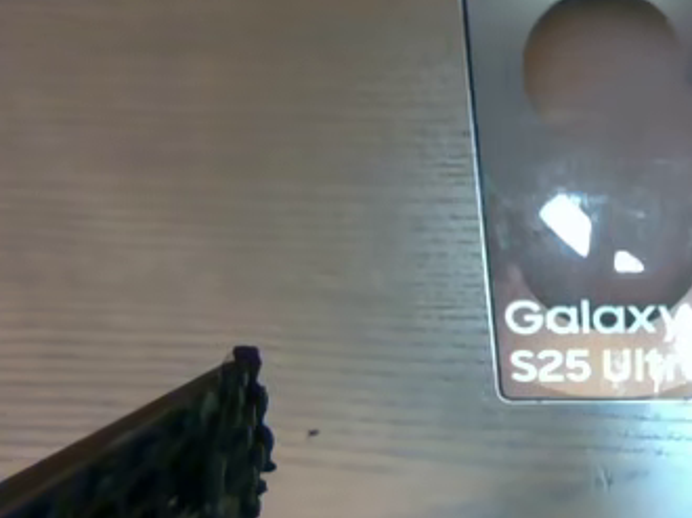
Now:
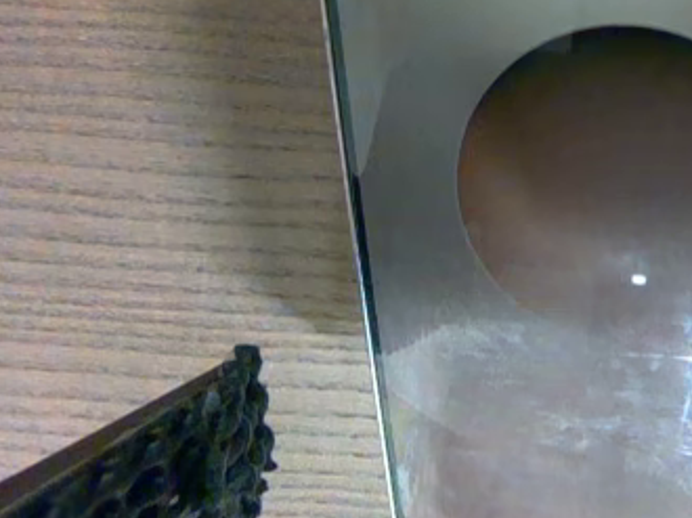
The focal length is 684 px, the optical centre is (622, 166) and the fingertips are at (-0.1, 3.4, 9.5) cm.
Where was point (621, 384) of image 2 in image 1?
[605, 175]
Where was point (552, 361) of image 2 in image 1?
[569, 163]
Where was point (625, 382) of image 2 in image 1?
[607, 174]
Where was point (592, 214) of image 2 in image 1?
[588, 86]
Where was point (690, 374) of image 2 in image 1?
[641, 168]
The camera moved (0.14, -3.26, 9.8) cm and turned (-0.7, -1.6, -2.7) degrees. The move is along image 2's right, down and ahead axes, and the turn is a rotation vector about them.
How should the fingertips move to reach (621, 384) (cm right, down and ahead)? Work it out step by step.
Match in image 1: (605, 175)
Lens distortion: small
Corrected for the turn = (605, 175) rotated by (0.7, 1.6, 2.7) degrees = (624, 166)
Shift in y = 166 - 384 = -218 px
Pixels from centre = 166 - 166 = 0 px
Depth = (focal length · move down - pixels from centre · move ahead) / shift = (684 · (-3.26) - 0 · 9.8) / (-218) = (-2229.84 - 0) / (-218) = -2229.84 / (-218) = 10.2 cm
Right of the camera = (x - centre x) · depth / focal length = (621 - 622) · 10.2 / 684 = 0.0 cm
Down from the camera = (y - centre y) · depth / focal length = (384 - 166) · 10.2 / 684 = 3.3 cm
Offset = (right, down, depth) - fingertips = (0.0, 3.3, 10.2) - (-0.1, 3.4, 9.5) = (0.1, -0.1, 0.7) cm
Between the fingers? maybe
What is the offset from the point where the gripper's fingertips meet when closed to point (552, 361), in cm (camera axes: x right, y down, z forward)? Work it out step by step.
Match in image 1: (569, 163)
Lens distortion: small
Corrected for the turn = (569, 163) rotated by (0.7, 1.6, 2.7) degrees = (589, 153)
Shift in y = 153 - 361 = -208 px
Pixels from centre = 153 - 166 = -13 px
Depth = (focal length · move down - pixels from centre · move ahead) / shift = (684 · (-3.26) - (-13) · 9.8) / (-208) = (-2229.84 - (-127.4)) / (-208) = -2102.44 / (-208) = 10.1 cm
Right of the camera = (x - centre x) · depth / focal length = (552 - 622) · 10.1 / 684 = -1.0 cm
Down from the camera = (y - centre y) · depth / focal length = (361 - 166) · 10.1 / 684 = 2.9 cm
Offset = (right, down, depth) - fingertips = (-1.0, 2.9, 10.1) - (-0.1, 3.4, 9.5) = (-0.9, -0.5, 0.6) cm
Between the fingers? maybe
